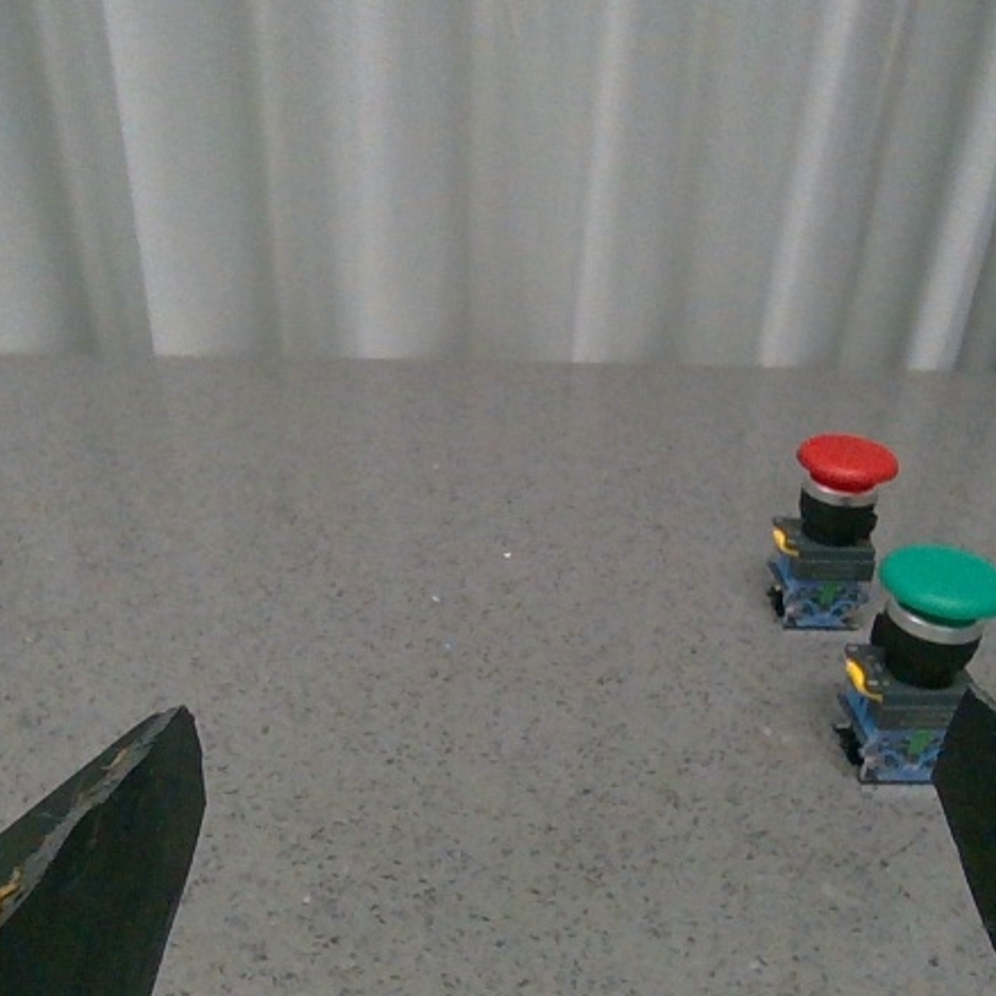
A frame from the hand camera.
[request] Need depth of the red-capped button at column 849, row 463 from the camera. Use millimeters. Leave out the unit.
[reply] 349
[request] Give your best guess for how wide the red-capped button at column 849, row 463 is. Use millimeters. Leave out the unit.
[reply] 36
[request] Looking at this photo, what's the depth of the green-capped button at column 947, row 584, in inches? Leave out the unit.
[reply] 10.7
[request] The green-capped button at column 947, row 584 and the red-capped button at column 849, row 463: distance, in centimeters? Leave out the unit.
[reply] 8.8
